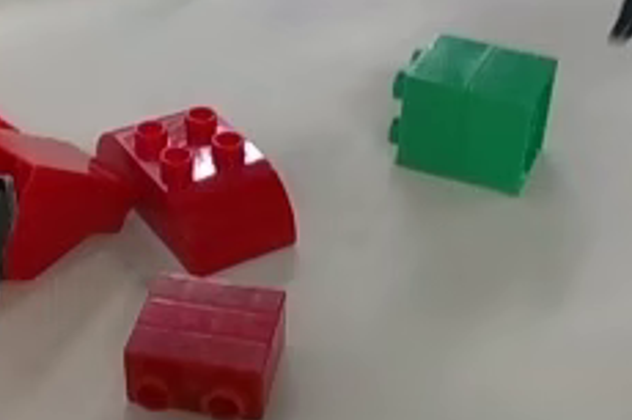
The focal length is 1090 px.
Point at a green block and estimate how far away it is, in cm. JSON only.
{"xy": [474, 100], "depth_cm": 30.5}
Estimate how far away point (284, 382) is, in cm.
25.6
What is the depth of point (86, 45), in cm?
40.4
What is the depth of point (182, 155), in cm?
28.4
